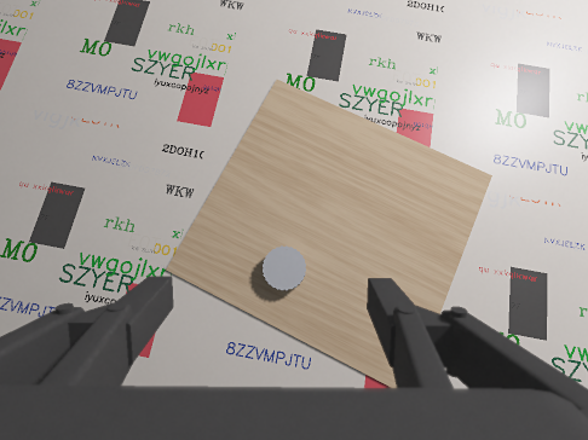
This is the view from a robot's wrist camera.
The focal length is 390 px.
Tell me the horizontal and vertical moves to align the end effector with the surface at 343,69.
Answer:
Right 2.7 inches, up 5.6 inches.
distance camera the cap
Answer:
16.3 inches.
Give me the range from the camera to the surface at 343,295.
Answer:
16.6 inches.
